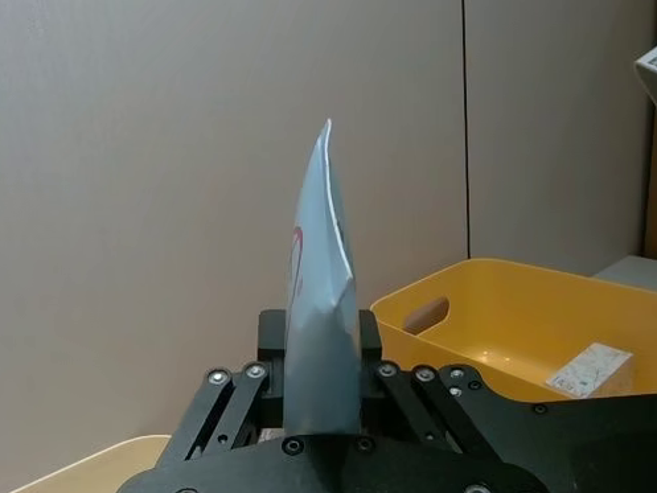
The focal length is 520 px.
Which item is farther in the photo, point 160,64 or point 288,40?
point 288,40

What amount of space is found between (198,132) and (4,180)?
0.14 meters

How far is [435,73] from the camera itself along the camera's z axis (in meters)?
0.54

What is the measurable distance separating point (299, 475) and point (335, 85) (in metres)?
0.40

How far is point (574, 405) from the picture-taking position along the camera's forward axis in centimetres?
18.8

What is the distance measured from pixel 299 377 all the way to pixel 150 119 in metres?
0.29

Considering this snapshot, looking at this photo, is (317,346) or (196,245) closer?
(317,346)

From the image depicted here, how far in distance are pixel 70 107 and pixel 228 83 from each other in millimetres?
119

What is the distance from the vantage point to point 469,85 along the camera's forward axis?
0.57m

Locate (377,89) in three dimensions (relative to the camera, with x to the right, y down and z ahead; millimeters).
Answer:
(46, -150, 493)

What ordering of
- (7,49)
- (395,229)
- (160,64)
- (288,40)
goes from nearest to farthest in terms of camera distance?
(7,49)
(160,64)
(288,40)
(395,229)

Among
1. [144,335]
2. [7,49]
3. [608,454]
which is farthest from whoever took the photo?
[144,335]

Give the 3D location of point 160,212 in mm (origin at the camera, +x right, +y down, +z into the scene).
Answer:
(-127, -26, 386)

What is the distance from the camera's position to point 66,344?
0.36m

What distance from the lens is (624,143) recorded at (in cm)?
82.1

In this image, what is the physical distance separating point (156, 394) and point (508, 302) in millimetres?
396

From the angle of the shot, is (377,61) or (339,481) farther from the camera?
(377,61)

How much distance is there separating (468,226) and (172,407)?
38.7 centimetres

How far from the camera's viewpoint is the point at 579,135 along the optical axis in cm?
73.5

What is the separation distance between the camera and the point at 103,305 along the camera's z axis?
374mm

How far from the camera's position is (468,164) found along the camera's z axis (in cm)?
59.9

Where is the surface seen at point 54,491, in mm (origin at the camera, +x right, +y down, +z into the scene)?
(-199, 178, 371)

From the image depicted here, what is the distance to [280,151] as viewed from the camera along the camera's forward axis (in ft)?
1.45
